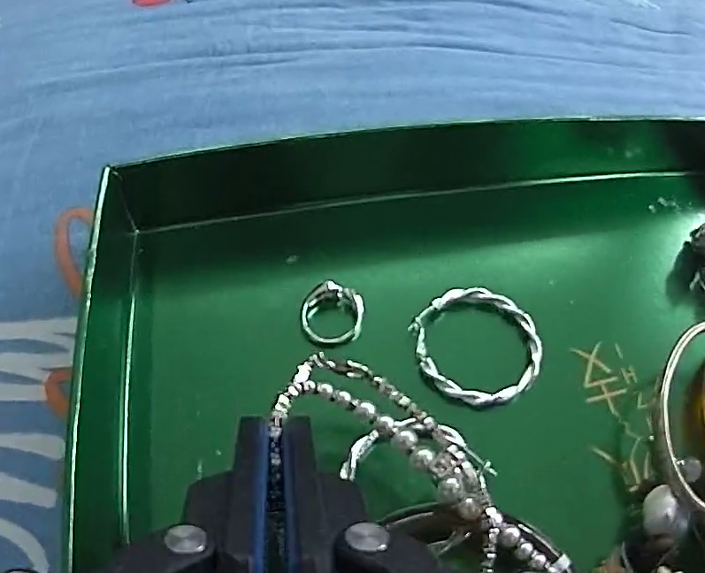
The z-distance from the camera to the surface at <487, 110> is 0.249 metres.
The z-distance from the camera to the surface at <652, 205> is 0.210 metres.
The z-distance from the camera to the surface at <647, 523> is 0.124 metres.
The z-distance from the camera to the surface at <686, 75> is 0.305 metres.
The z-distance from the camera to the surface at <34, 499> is 0.128 metres.
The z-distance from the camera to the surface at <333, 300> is 0.175 metres.
